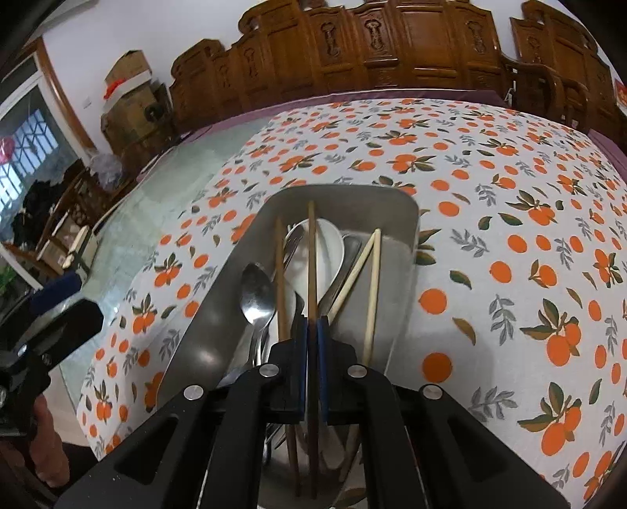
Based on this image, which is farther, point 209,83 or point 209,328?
point 209,83

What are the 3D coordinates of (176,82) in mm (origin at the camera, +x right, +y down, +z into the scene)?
(-1011, -1360, 1195)

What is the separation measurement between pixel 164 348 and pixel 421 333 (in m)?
0.23

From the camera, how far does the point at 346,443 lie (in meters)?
0.12

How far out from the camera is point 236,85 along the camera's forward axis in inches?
44.16

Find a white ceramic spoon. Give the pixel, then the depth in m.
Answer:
[327, 246], 0.183 m

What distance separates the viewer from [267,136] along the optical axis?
1.514ft

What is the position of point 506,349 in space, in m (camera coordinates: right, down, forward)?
(0.133, 0.058, 0.118)

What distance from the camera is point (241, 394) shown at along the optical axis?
0.215ft

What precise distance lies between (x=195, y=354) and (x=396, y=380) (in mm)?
135

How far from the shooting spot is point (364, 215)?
0.637 feet

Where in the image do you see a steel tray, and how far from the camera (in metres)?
(220, 313), 0.163 metres

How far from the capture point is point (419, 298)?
164 mm

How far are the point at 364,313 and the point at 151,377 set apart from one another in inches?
8.51

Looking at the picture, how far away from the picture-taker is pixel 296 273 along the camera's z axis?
0.601ft

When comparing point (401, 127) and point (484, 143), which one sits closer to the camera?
point (484, 143)

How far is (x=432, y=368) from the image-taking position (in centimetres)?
13.2

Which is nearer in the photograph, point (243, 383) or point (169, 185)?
point (243, 383)

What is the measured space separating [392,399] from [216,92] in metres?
1.74

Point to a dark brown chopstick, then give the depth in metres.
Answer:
(279, 274), 0.172 metres
